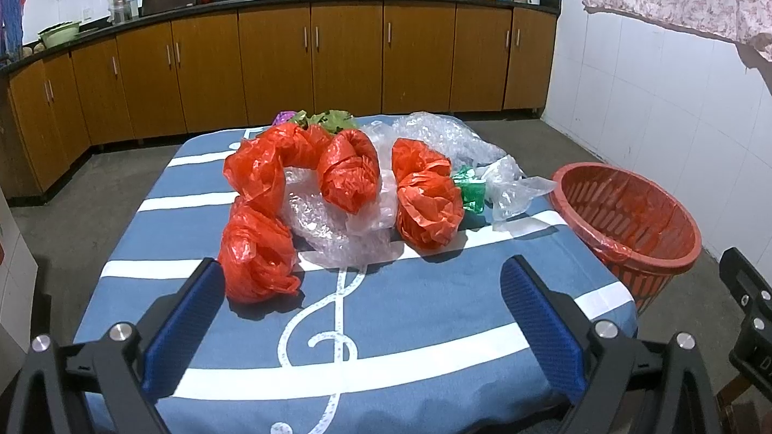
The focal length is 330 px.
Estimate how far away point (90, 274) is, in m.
0.85
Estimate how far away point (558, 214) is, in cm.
37.2
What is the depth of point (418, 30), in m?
1.69
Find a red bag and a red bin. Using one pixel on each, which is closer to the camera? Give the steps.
Red bag: at (346, 170), depth: about 31.3 cm
Red bin: at (630, 222), depth: about 47.8 cm
Depths: 31.3 < 47.8
Closer: red bag
